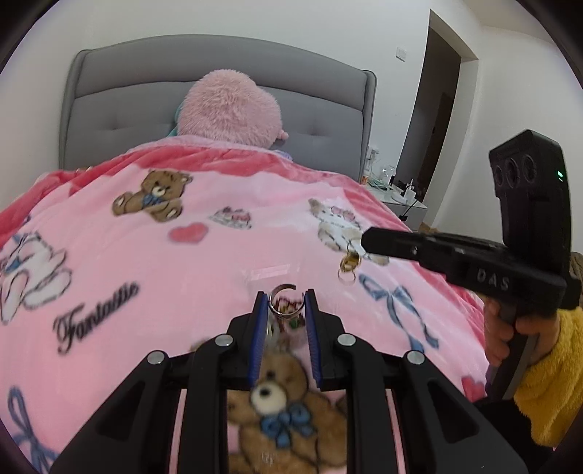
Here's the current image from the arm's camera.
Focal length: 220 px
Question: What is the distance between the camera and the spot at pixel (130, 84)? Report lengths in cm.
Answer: 58.1cm

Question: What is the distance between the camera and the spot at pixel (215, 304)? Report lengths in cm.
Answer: 29.8cm

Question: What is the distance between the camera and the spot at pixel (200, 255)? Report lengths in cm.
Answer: 36.2cm

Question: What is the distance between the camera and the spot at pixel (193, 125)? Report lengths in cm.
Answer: 62.2cm

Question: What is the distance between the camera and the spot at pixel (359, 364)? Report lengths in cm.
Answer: 6.4cm

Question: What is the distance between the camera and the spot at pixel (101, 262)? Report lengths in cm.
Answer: 27.6cm

